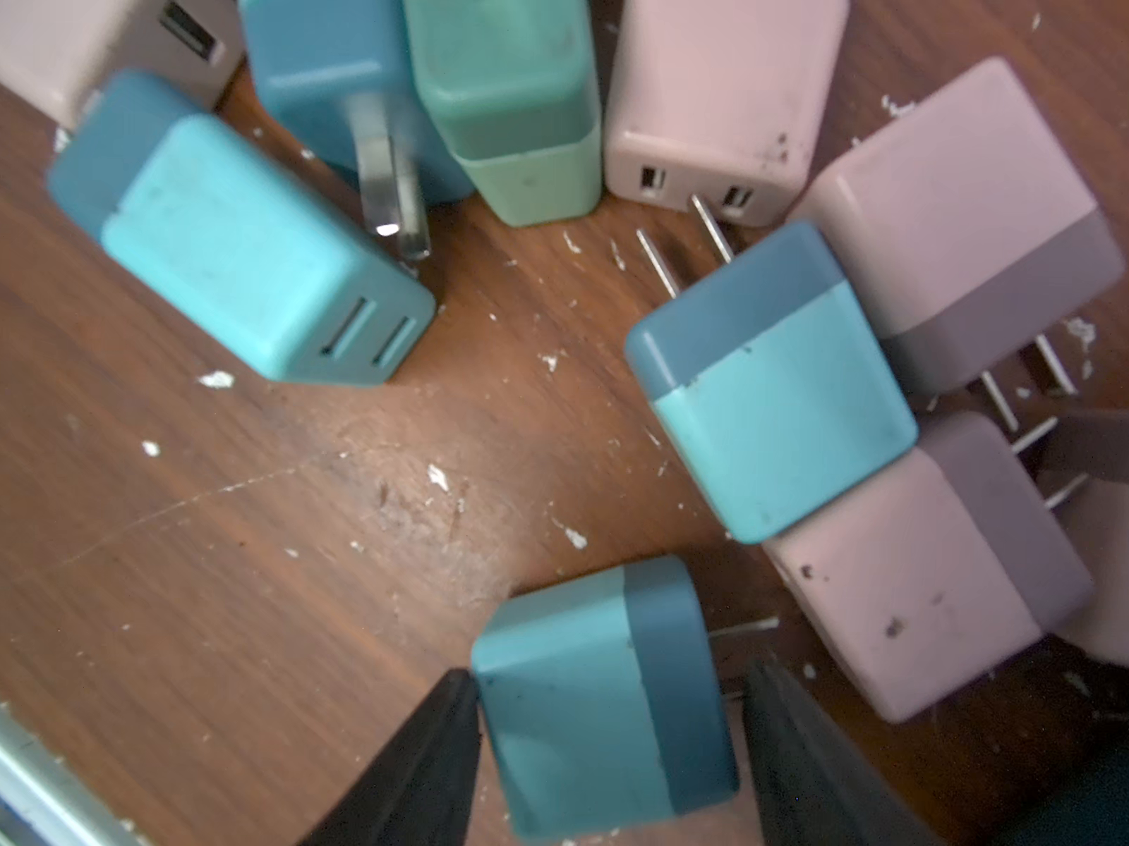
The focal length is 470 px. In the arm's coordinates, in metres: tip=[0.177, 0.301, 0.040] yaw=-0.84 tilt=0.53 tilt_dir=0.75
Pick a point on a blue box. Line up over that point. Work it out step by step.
Blue box: at (591, 656)
Where the gripper would land: (600, 696)
Gap right in the picture ~ -0.002 m
Gap up in the picture ~ 0.010 m
Picture right, in the arm's axes = (cos(yaw), sin(yaw)) = (cos(-0.84), sin(-0.84)) = (0.667, -0.745)
Picture up, in the arm's axes = (-sin(yaw), cos(yaw)) = (0.745, 0.667)
Move = gap right * picture right + gap up * picture up = -0.002 * (0.667, -0.745) + 0.010 * (0.745, 0.667) = (0.006, 0.008) m
Target = tip + move = (0.177, 0.301) + (0.006, 0.008) = (0.183, 0.309) m
Distance to move = sqrt(0.006**2 + 0.008**2) = 0.010 m
Lined up to begin with (within 0.02 m)? 0.010 < 0.02, so yes
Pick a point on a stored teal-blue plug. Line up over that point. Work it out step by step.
Stored teal-blue plug: at (191, 209)
Where the gripper would land: (600, 696)
Gap right in the picture ~ -0.070 m
Gap up in the picture ~ 0.083 m
Picture right, in the arm's axes = (cos(yaw), sin(yaw)) = (cos(-0.84), sin(-0.84)) = (0.667, -0.745)
Picture up, in the arm's axes = (-sin(yaw), cos(yaw)) = (0.745, 0.667)
Move = gap right * picture right + gap up * picture up = -0.070 * (0.667, -0.745) + 0.083 * (0.745, 0.667) = (0.015, 0.108) m
Target = tip + move = (0.177, 0.301) + (0.015, 0.108) = (0.192, 0.409) m
Distance to move = sqrt(0.015**2 + 0.108**2) = 0.109 m
Lined up to begin with (within 0.02 m)? 0.109 >= 0.02, so no
